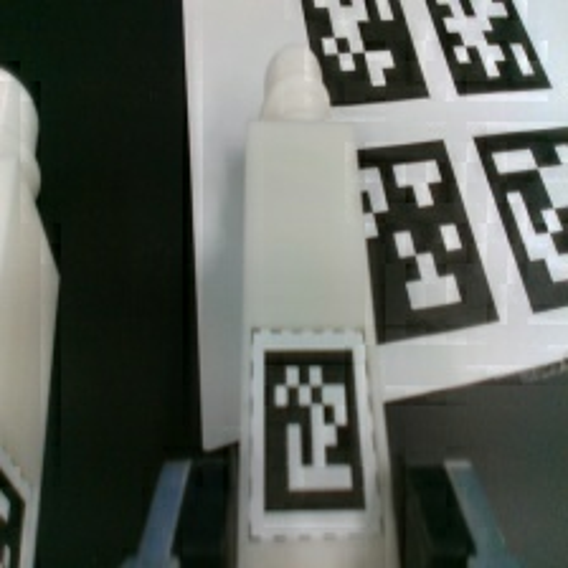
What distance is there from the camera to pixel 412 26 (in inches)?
7.26

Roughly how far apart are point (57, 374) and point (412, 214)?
0.119m

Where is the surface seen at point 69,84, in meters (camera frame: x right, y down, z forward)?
(-0.081, -0.041, 0.149)

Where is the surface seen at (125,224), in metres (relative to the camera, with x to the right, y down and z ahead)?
(-0.053, -0.010, 0.132)

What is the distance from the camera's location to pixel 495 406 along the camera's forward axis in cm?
12.5

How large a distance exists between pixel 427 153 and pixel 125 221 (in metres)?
0.113

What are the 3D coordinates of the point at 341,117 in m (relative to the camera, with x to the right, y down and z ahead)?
(0.021, -0.036, 0.159)

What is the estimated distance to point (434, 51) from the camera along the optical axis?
0.591 feet

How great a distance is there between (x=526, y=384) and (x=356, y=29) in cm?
10.7

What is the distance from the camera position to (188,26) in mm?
167

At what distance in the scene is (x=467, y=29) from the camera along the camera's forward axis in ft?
0.620

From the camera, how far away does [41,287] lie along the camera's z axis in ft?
0.353

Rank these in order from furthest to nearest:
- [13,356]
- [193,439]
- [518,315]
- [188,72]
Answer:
[188,72]
[518,315]
[193,439]
[13,356]

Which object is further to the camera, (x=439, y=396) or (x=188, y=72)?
(x=188, y=72)

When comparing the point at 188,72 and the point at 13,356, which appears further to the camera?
the point at 188,72

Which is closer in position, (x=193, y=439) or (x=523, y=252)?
(x=193, y=439)

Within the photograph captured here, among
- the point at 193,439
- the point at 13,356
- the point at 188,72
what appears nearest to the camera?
the point at 13,356

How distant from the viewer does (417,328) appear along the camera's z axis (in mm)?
131

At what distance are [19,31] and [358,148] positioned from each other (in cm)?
13.5

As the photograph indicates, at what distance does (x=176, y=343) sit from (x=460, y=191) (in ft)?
0.357

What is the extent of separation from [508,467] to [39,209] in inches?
5.99

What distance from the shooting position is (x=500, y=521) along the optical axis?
0.113 metres

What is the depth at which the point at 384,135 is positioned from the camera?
0.159 meters
